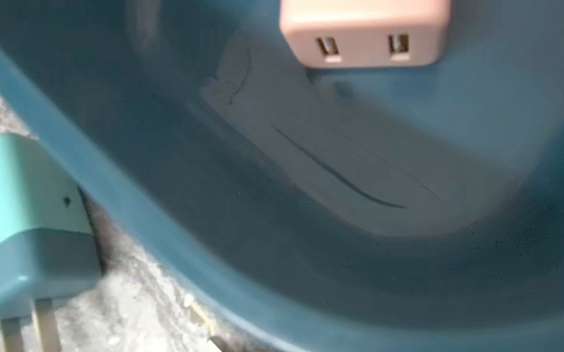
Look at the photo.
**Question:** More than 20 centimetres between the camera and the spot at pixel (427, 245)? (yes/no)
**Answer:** no

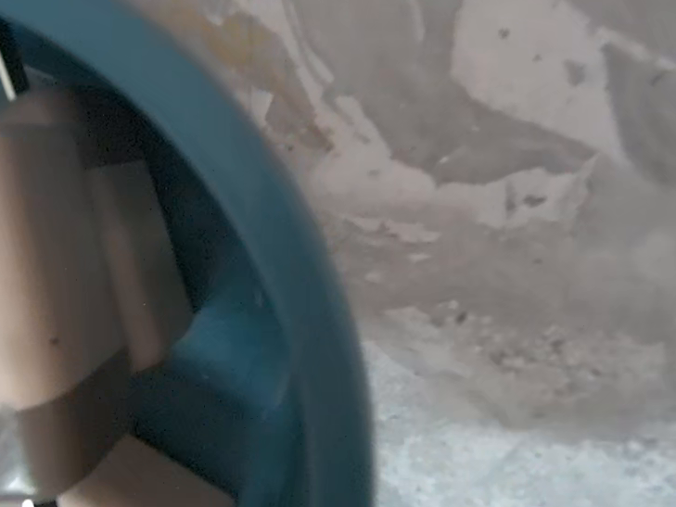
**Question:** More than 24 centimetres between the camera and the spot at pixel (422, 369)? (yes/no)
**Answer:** no

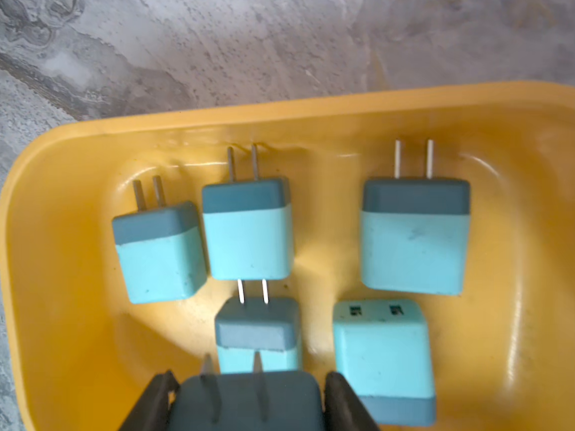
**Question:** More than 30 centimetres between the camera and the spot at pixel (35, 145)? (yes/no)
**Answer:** no

